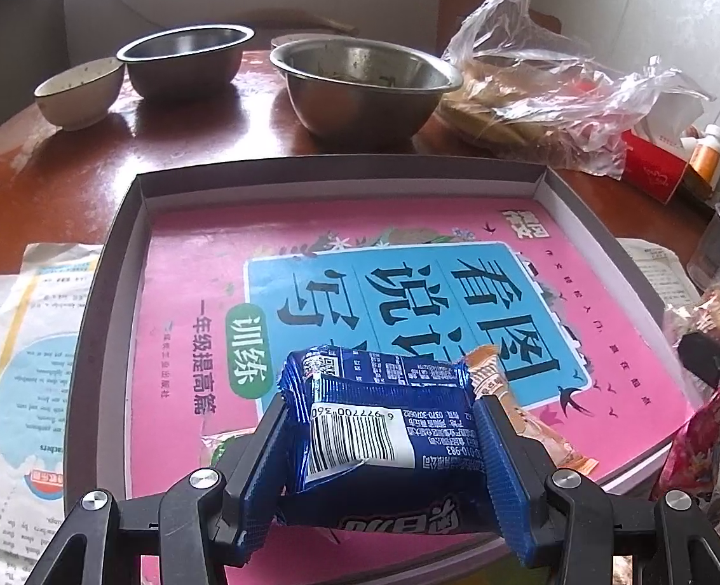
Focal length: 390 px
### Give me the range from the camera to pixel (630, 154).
Around 36.4 cm.

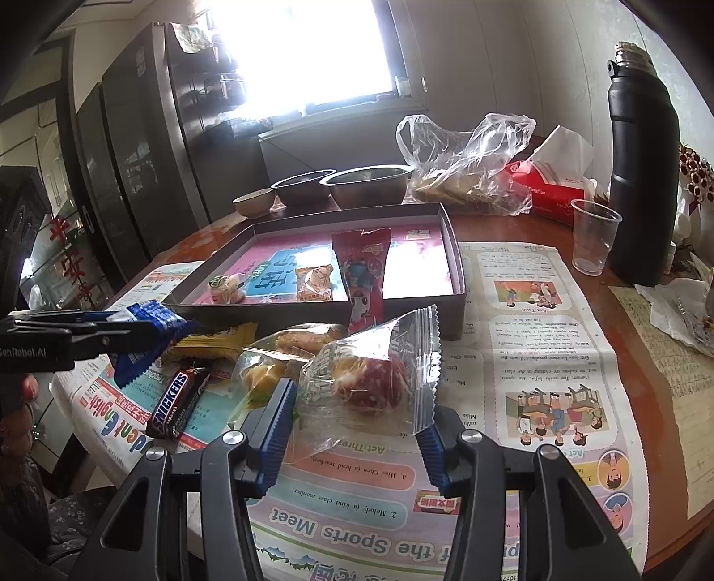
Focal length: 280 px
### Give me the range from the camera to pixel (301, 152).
Around 136.3 cm.

